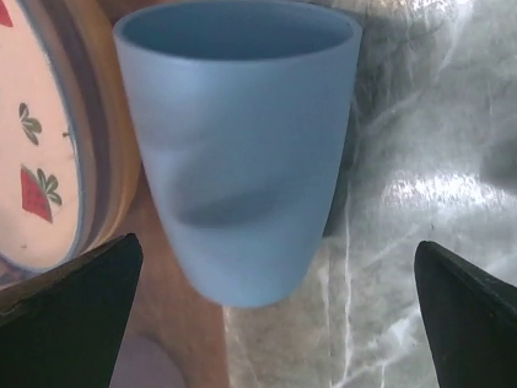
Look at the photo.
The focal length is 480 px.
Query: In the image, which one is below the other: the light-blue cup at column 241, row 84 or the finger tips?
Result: the finger tips
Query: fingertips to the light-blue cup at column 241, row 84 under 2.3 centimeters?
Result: no
